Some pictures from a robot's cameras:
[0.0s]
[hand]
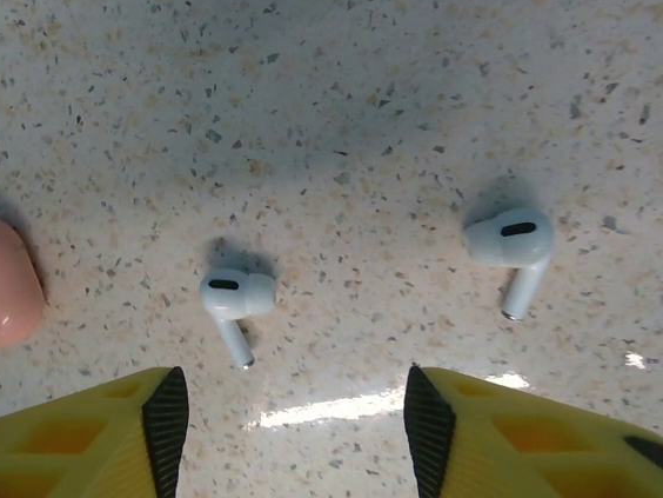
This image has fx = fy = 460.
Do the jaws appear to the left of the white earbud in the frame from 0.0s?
Yes

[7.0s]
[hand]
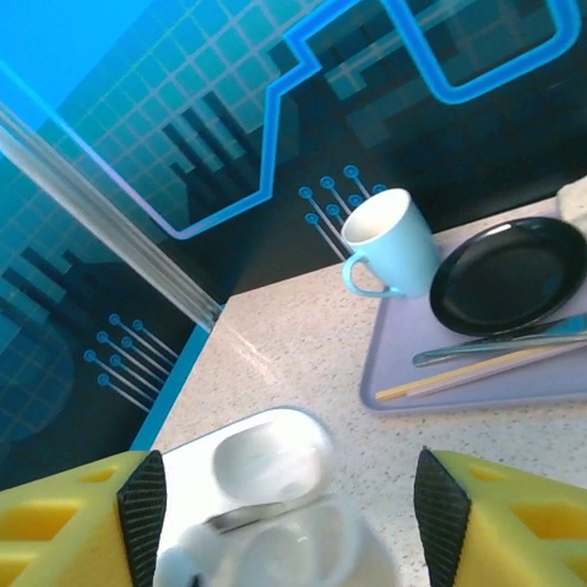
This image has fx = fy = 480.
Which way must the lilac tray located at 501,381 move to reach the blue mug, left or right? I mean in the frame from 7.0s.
Left

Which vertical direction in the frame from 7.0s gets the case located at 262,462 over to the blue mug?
Up

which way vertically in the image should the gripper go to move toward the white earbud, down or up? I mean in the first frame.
Up

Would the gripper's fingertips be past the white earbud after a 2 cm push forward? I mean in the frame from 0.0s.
No

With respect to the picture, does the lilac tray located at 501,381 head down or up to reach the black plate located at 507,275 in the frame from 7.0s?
Up

